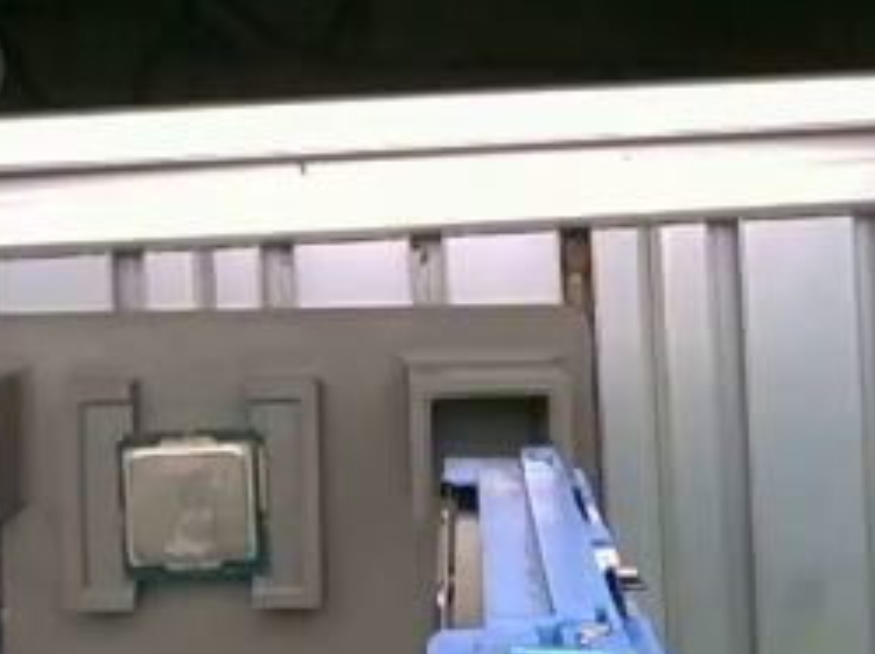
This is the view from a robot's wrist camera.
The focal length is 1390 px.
How much jaw opening does the processor chip at (194, 494) require? Use a full sentence.

Measured across, the processor chip at (194, 494) comes to 34 millimeters.

From the camera, how far is the processor chip at (194, 494)? Use a full sentence.

The camera sees the processor chip at (194, 494) at a depth of 350 millimeters.

